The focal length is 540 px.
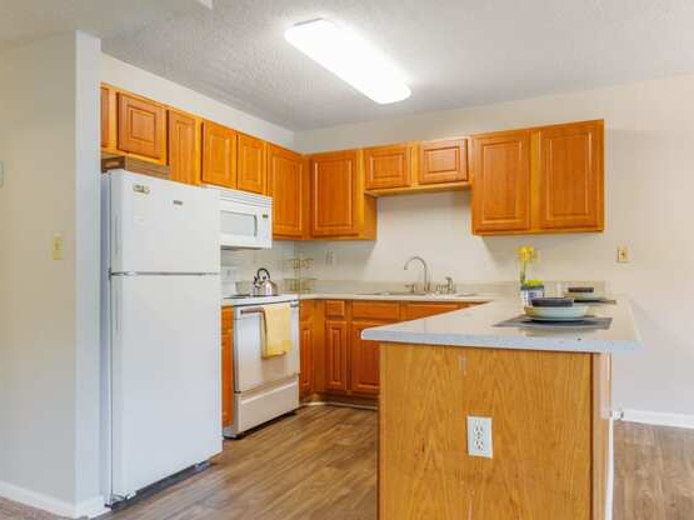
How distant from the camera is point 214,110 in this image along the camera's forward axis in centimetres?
403

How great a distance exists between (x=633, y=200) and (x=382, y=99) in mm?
1899

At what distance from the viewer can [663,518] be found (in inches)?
90.4

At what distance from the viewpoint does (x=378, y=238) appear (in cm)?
467

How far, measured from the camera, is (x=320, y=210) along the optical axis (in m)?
4.54

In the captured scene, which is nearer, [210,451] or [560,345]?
[560,345]

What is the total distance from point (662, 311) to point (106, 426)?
3514 mm

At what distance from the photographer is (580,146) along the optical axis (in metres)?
3.66

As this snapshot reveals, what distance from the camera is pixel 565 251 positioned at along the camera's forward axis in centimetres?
398

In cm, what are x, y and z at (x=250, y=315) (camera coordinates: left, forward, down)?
(63, 349, 36)

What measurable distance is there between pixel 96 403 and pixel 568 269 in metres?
3.22

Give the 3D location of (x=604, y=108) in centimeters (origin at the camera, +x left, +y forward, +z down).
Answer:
(-184, 385, -109)

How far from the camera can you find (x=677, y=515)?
7.59 feet

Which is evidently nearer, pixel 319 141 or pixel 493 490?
pixel 493 490

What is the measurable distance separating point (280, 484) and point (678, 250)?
301 centimetres

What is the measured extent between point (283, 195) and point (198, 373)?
1896 millimetres

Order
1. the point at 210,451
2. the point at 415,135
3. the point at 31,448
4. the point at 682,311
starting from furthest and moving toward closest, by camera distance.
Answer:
1. the point at 415,135
2. the point at 682,311
3. the point at 210,451
4. the point at 31,448

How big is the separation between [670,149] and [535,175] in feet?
2.97

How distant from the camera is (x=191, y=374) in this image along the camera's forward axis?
110 inches

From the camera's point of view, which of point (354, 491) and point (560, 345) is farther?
point (354, 491)

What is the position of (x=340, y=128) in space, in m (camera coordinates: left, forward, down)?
(0.06, 4.80, -1.18)

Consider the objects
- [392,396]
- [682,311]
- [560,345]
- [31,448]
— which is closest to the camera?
[560,345]

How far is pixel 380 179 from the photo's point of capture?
430 centimetres
